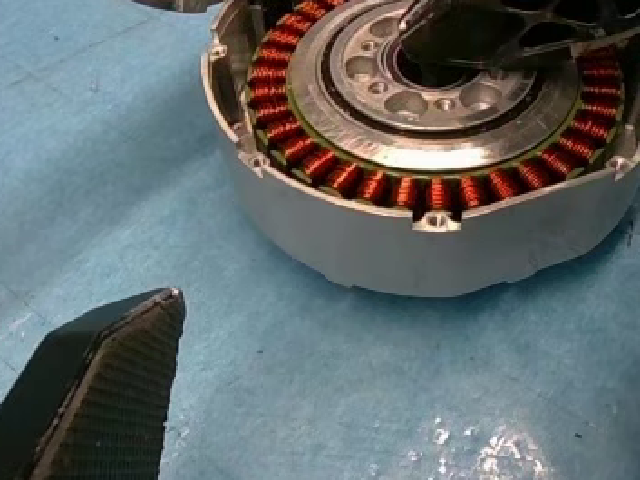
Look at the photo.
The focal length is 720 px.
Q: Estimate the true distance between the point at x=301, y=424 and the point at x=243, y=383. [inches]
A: 0.6 in
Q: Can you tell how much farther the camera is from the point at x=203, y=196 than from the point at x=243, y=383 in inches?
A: 1.1 in
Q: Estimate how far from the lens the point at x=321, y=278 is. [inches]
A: 6.0 in
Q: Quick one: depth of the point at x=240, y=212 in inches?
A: 6.5 in
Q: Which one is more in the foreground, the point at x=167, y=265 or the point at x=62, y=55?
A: The point at x=167, y=265
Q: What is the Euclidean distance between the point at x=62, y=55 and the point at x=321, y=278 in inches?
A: 4.2 in
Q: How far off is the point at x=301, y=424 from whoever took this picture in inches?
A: 5.3 in
